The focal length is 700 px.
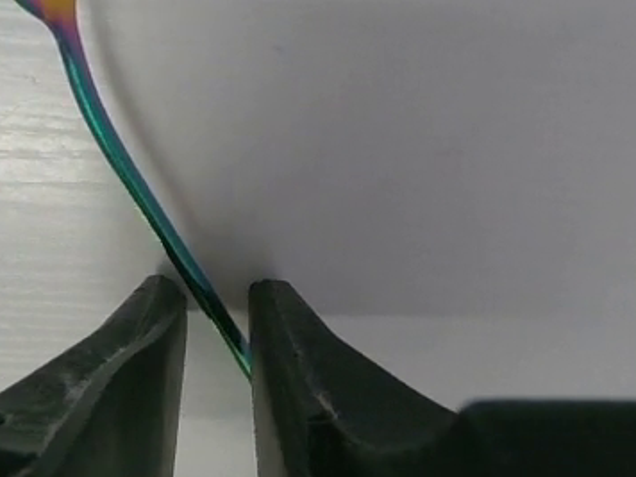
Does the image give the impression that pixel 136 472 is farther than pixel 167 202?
No

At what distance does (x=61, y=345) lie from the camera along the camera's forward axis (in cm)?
15.4

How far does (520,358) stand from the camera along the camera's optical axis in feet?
0.56

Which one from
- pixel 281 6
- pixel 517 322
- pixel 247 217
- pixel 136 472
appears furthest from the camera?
pixel 517 322

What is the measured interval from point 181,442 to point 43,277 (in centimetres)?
5.6

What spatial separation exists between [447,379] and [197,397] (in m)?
0.06

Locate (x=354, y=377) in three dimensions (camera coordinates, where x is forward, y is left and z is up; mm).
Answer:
(92, -4, -18)

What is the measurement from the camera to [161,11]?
0.12 metres

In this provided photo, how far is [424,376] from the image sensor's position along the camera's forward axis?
0.557 feet

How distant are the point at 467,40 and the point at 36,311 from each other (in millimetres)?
104

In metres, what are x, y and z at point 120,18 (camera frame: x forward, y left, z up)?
(0.119, 0.035, 0.039)

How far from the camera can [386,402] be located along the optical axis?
0.274ft

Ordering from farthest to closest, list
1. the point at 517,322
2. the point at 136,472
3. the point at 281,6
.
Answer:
1. the point at 517,322
2. the point at 281,6
3. the point at 136,472

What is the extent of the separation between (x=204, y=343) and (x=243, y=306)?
14 millimetres

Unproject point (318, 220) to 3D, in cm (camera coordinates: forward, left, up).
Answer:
(14.5, 0.0, 0.4)

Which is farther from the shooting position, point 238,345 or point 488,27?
point 238,345

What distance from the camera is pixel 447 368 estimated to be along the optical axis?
0.556ft

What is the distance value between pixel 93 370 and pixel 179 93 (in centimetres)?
5.9

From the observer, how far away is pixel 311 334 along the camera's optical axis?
0.356 feet

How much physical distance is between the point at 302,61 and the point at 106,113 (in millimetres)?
38

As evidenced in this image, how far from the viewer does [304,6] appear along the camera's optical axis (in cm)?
12.3

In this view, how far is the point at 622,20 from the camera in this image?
13.2 centimetres

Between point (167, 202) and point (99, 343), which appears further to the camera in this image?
point (167, 202)
